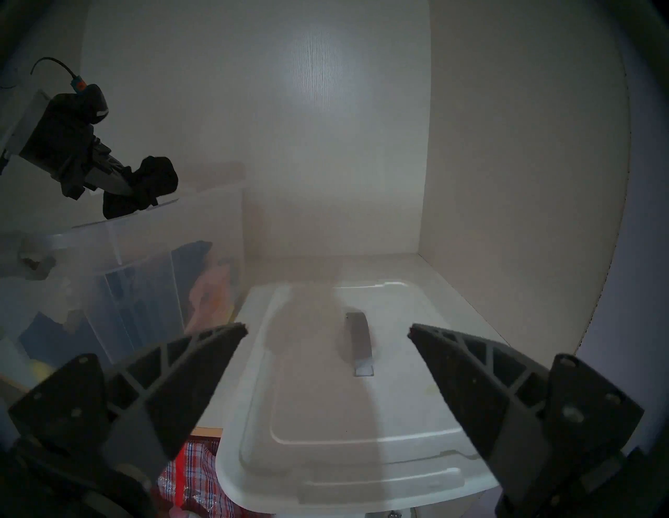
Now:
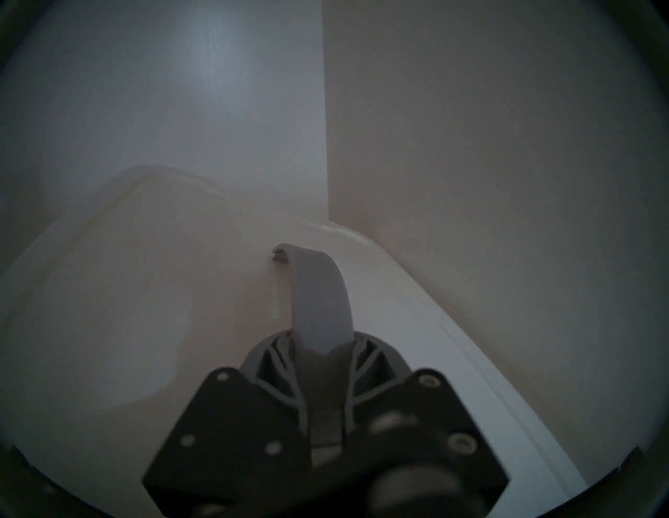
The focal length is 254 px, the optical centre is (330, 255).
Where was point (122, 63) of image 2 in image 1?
[306, 105]
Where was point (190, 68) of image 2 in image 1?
[348, 114]
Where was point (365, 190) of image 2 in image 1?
[448, 198]
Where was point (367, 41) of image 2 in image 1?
[458, 111]
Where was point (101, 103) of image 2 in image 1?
[292, 130]
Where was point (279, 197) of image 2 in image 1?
[391, 198]
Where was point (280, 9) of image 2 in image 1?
[404, 76]
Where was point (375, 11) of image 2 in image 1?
[463, 94]
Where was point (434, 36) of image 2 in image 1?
[490, 122]
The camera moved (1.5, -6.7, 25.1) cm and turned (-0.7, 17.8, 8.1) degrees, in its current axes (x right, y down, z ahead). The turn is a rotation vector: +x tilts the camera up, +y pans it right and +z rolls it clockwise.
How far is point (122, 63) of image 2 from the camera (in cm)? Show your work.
Same point in image 1: (306, 105)
Lens distortion: too large to triangulate
Depth ≈ 28.0 cm
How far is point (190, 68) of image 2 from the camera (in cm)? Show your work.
Same point in image 1: (348, 114)
Lens distortion: too large to triangulate
Depth ≈ 32.2 cm
